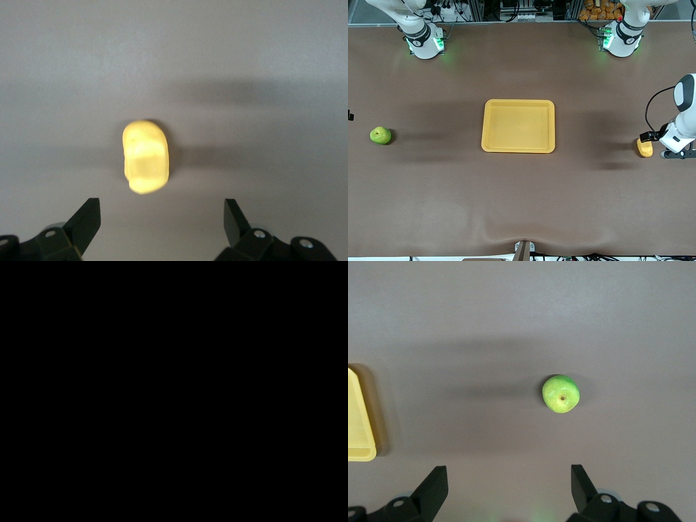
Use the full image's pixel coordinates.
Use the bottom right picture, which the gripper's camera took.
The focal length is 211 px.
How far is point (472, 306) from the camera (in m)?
0.453
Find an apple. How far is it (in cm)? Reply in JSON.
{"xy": [561, 394], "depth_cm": 44.3}
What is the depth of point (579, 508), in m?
0.129
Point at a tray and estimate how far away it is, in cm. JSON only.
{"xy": [359, 424], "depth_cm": 55.7}
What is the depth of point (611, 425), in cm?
52.8
